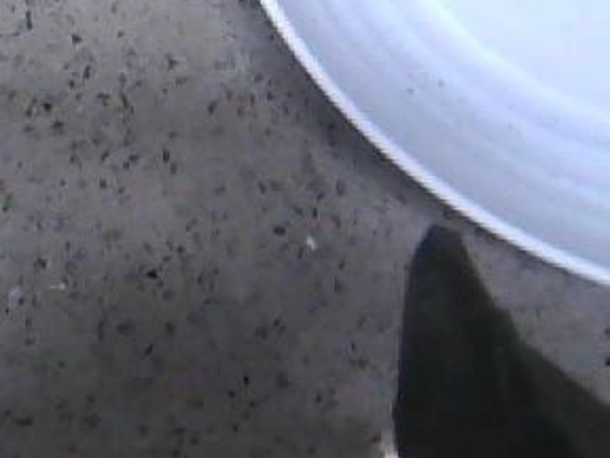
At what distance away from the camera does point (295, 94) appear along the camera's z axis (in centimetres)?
22.7

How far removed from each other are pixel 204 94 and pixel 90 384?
0.066 meters

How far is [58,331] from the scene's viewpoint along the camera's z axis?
21.5 centimetres

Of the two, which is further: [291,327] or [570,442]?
[291,327]

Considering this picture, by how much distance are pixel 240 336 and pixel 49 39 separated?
0.076m

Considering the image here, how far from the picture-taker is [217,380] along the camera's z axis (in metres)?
0.218

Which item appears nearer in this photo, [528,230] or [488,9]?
[528,230]

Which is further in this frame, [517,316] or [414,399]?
[517,316]

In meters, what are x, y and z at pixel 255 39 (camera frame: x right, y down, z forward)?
(-0.011, -0.042, 0.227)

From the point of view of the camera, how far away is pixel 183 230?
22.0cm

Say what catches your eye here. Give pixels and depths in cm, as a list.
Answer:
- blue plate (509, 111): 22.8 cm

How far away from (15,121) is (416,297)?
5.02 inches

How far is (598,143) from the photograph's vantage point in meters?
0.231

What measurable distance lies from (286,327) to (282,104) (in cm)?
4.8

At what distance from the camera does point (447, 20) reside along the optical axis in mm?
228

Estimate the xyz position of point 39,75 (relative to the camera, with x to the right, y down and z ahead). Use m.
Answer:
(-0.058, -0.033, 0.220)

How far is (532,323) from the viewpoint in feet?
0.749

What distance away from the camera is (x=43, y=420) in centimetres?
21.3
